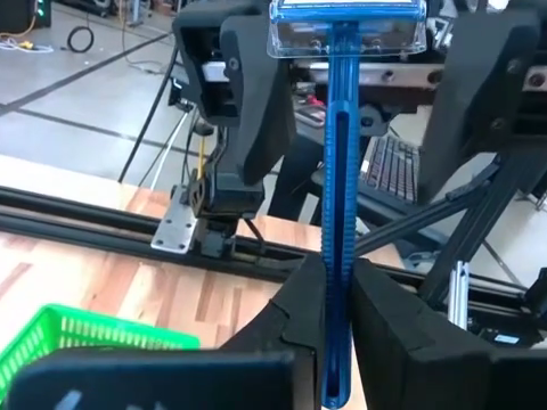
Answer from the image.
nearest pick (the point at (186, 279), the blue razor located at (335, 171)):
the blue razor located at (335, 171)
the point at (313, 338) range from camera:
0.062 meters
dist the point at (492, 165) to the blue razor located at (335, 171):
0.465 meters
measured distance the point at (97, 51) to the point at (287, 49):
4.349 meters
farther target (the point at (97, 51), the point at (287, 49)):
the point at (97, 51)
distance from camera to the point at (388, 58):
0.164 meters
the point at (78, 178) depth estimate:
0.651 meters
